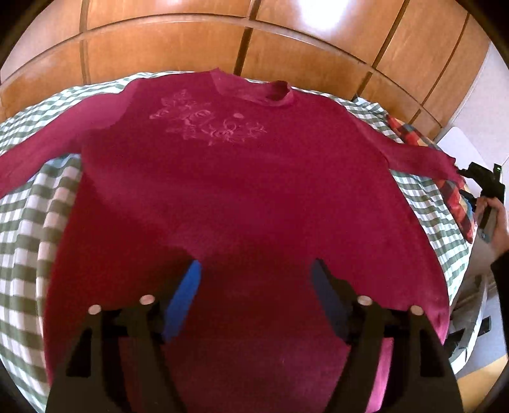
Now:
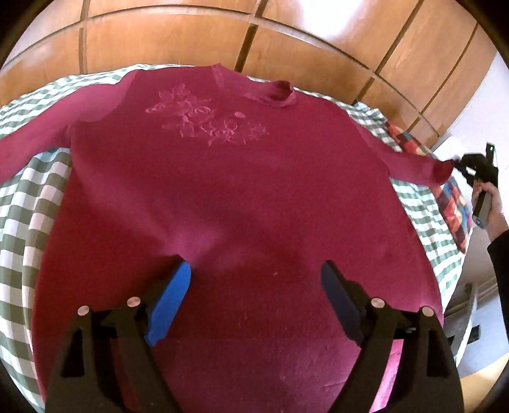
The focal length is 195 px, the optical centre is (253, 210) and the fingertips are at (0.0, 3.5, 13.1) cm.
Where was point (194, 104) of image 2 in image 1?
[194, 108]
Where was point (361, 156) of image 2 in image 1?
[361, 150]
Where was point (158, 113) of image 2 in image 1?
[161, 118]
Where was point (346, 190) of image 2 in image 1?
[346, 184]
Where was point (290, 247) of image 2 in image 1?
[291, 243]
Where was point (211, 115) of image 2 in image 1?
[211, 118]
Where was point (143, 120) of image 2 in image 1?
[148, 125]
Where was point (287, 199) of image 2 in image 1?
[286, 195]
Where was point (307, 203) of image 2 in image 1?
[307, 198]
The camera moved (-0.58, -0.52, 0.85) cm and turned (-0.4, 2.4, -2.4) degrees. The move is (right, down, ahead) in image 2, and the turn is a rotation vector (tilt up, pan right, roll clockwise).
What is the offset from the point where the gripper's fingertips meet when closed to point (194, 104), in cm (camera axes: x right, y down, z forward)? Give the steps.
In image 1: (194, 108)
Lens distortion: too large to triangulate
Estimated depth ≈ 20.1 cm
Right of the camera ≈ -7.2 cm
Down from the camera ≈ -12.7 cm
From the fingertips = (right, down, depth) − fingertips = (-7.2, -12.7, 20.1) − (0.0, 3.5, 13.1) = (-7.2, -16.2, 7.0) cm
Between the fingers? no
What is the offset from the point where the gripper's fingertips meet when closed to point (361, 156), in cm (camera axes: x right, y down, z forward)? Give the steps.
In image 1: (361, 150)
Lens distortion: too large to triangulate
Estimated depth ≈ 25.9 cm
Right of the camera ≈ 16.6 cm
Down from the camera ≈ -8.4 cm
From the fingertips = (right, down, depth) − fingertips = (16.6, -8.4, 25.9) − (0.0, 3.5, 13.1) = (16.6, -11.9, 12.8) cm
Between the fingers? no
